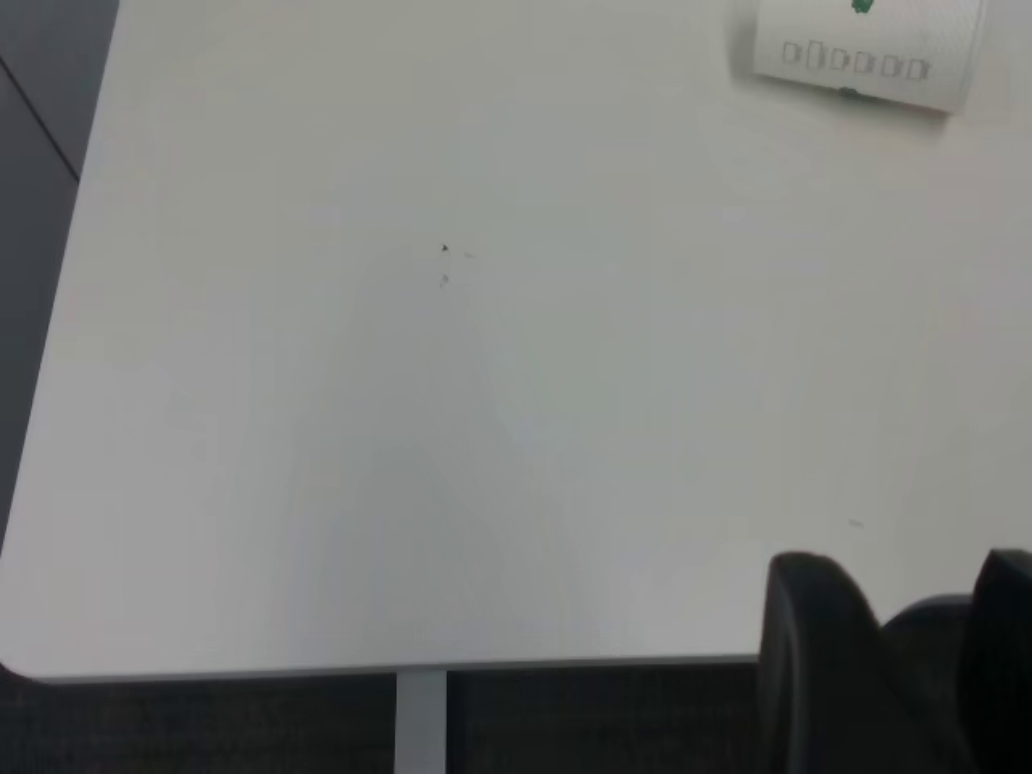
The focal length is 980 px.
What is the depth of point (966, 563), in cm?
48.1
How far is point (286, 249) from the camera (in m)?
0.57
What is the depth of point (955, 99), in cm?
56.6
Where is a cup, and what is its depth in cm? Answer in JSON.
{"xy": [868, 47], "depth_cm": 56.1}
